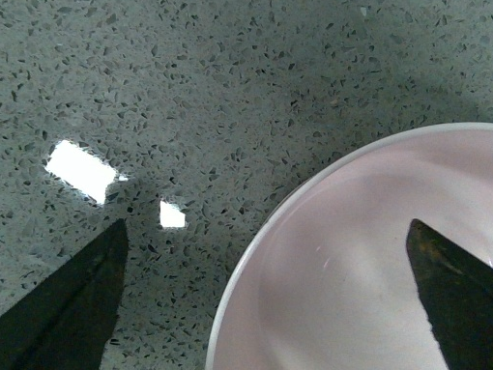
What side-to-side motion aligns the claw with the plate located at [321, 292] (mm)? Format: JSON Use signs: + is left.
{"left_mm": -22}
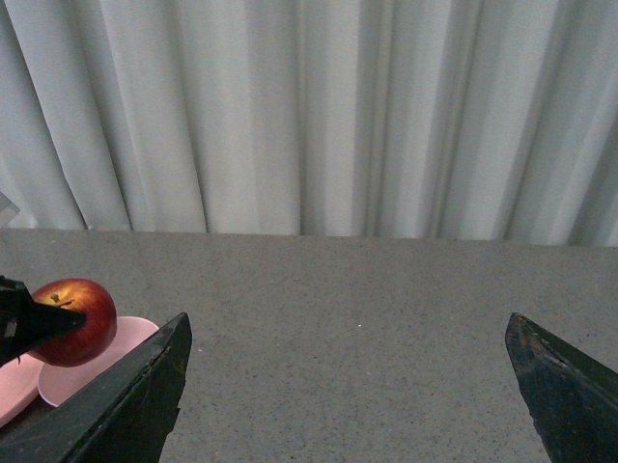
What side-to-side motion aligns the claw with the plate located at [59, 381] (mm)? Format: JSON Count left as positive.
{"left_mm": 270}
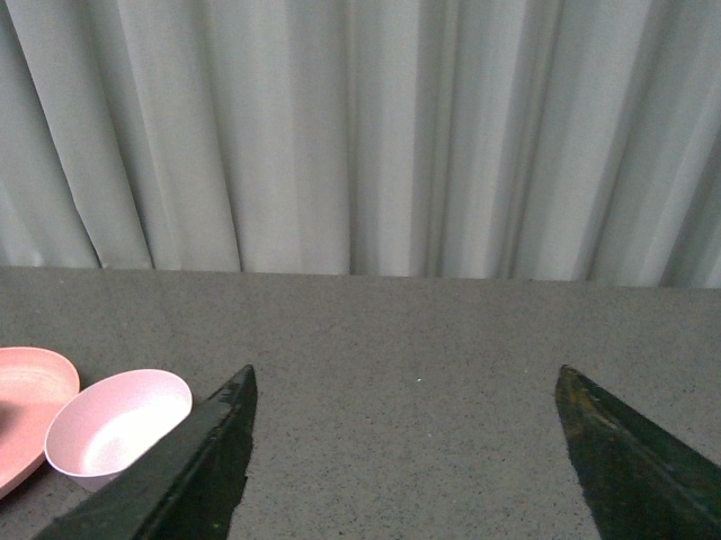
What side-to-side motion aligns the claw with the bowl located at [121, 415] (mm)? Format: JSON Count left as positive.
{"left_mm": 247}
